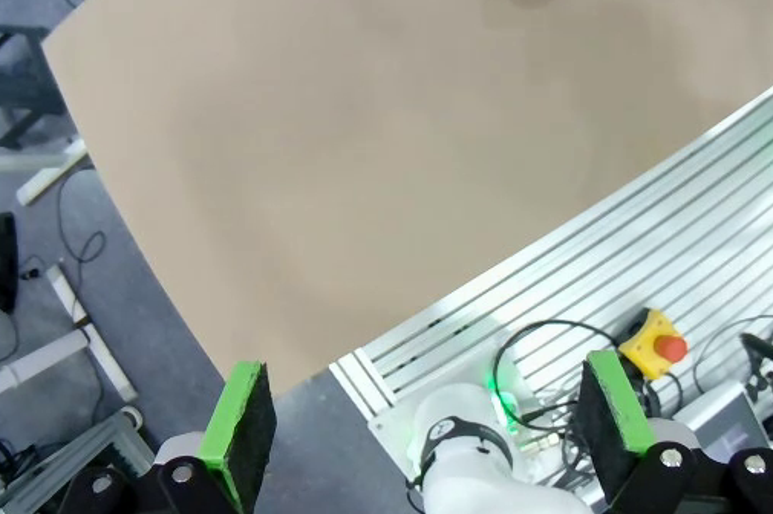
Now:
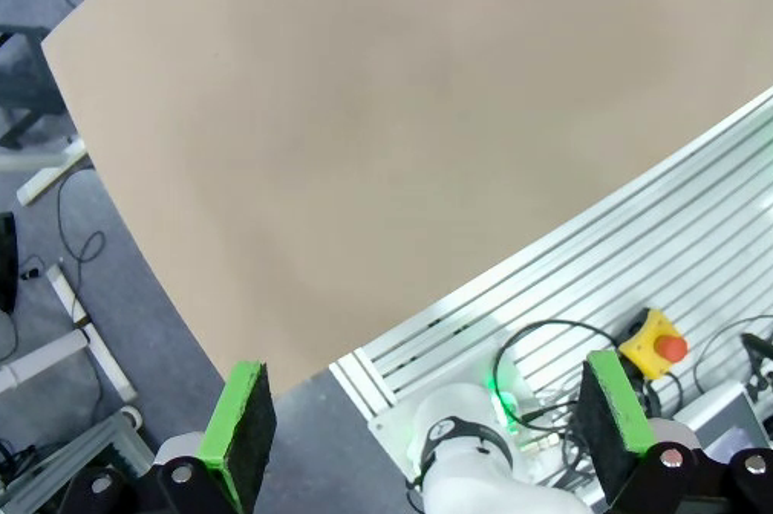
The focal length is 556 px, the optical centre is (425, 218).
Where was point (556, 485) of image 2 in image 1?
[556, 485]
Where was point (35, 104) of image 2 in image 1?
[36, 104]
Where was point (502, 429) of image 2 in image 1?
[502, 428]
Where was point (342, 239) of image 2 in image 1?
[342, 239]
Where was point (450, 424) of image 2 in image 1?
[450, 424]
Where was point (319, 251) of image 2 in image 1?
[319, 251]
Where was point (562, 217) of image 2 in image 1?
[562, 218]
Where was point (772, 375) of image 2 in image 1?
[771, 375]
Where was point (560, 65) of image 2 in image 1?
[560, 65]
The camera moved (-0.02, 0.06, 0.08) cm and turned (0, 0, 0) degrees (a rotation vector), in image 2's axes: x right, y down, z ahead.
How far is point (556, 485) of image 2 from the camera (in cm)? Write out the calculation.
Same point in image 1: (556, 485)
Lens distortion: too large to triangulate
Estimated depth: about 78.8 cm
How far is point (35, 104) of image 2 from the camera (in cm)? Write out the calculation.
Same point in image 1: (36, 104)
Lens distortion: too large to triangulate
Estimated depth: about 141.1 cm
